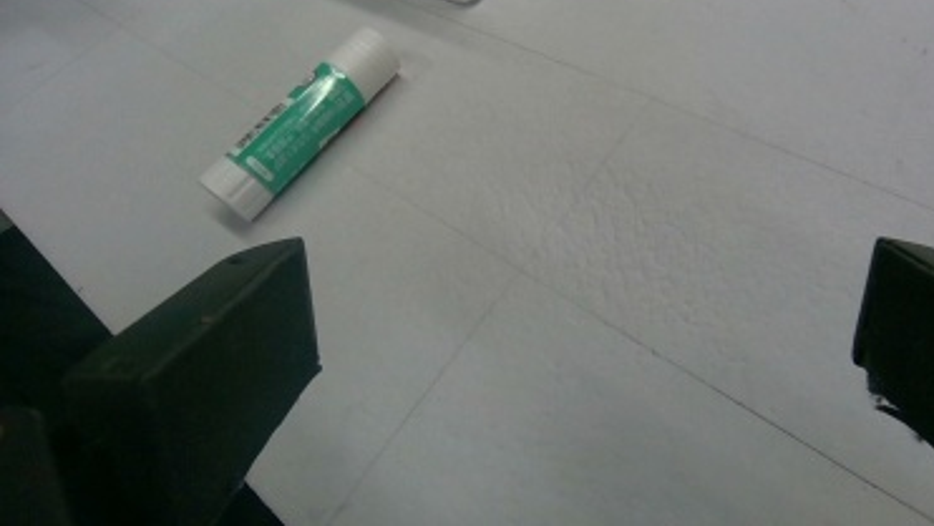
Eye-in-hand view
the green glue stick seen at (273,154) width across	2.4 cm
